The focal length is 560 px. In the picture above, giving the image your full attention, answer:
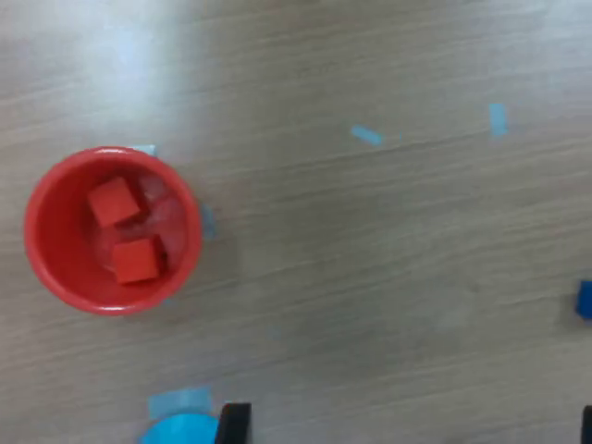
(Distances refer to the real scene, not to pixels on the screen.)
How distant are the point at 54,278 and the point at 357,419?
23.7 centimetres

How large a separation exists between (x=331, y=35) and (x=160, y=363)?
0.26 m

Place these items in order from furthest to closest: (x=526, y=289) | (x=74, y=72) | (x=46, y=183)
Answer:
(x=526, y=289) > (x=74, y=72) > (x=46, y=183)

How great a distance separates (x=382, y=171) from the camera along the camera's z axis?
398 millimetres

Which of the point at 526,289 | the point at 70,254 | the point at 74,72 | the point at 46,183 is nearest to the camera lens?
the point at 46,183

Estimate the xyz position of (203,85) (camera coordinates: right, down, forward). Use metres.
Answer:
(-0.061, -0.093, 0.381)

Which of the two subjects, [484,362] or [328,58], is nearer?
[328,58]

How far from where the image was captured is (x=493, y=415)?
428 mm

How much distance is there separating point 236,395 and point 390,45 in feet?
0.88

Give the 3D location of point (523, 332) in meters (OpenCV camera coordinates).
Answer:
(0.168, 0.080, 0.422)

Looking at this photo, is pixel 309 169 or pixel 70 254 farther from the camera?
pixel 309 169

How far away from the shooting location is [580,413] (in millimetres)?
434

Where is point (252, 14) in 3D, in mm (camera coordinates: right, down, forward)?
(-29, -139, 378)

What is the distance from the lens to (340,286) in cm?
40.6

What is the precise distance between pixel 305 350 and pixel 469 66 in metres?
0.23

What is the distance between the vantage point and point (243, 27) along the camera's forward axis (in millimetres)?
379

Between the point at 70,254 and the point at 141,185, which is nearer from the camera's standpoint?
the point at 70,254

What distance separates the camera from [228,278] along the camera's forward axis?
0.40m

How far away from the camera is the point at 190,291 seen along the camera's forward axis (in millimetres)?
398

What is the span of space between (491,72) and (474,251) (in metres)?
0.13

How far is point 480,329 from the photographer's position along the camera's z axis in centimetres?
41.9

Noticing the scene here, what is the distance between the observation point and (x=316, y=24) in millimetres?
382

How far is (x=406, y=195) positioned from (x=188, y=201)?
16.4 cm
